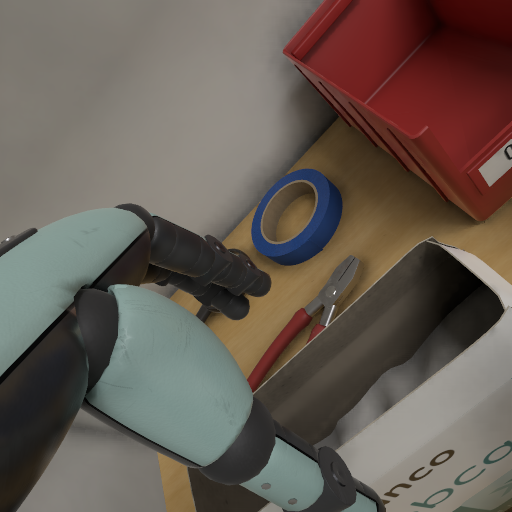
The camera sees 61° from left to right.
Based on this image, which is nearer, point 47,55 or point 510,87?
point 510,87

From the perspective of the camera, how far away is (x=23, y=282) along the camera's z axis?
0.07 m

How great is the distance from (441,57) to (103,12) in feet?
1.13

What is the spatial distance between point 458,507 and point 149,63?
0.45 metres

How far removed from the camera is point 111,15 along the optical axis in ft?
1.35

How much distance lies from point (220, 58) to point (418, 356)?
381 millimetres

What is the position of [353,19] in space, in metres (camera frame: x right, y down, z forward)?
(0.101, -0.245, 0.452)

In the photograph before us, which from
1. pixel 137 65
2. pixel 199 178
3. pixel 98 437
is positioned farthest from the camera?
pixel 98 437

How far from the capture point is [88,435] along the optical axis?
0.76 metres

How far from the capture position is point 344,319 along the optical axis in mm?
177

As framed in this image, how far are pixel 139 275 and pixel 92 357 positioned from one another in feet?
0.10

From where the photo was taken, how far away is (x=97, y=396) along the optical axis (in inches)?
2.92

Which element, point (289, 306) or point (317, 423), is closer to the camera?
point (317, 423)

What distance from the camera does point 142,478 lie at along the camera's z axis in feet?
2.53

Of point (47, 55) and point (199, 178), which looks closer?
point (47, 55)

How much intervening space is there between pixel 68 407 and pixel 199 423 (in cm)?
2.5

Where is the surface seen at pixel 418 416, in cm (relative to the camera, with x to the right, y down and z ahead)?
(5.5, 5.5, 14.9)

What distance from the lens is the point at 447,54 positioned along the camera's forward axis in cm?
45.7

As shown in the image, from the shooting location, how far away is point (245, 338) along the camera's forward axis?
488 millimetres

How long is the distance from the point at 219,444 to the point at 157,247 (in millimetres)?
61

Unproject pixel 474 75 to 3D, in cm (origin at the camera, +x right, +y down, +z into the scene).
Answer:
(21.1, -17.4, 42.1)

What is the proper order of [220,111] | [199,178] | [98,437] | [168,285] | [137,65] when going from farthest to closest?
1. [98,437]
2. [168,285]
3. [199,178]
4. [220,111]
5. [137,65]

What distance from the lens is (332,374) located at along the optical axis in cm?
20.9
